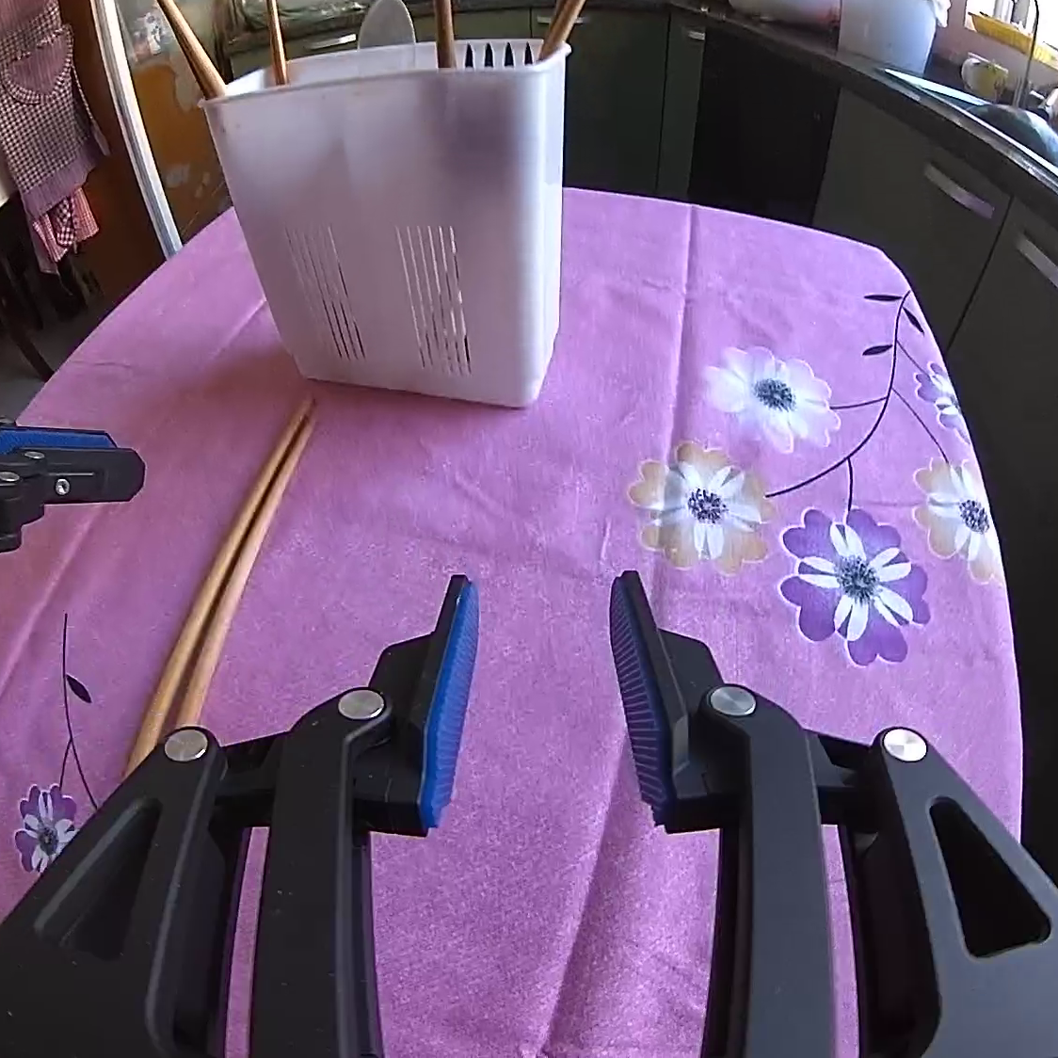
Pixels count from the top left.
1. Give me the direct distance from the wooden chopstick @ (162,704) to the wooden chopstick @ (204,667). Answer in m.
0.025
